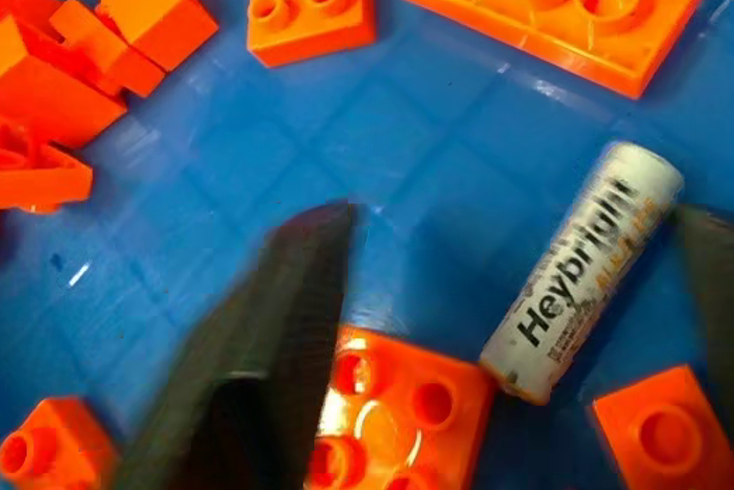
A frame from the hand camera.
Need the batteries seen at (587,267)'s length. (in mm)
50 millimetres
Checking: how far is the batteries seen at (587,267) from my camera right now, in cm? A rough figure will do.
10 centimetres
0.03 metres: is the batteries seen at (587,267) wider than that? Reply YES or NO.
NO
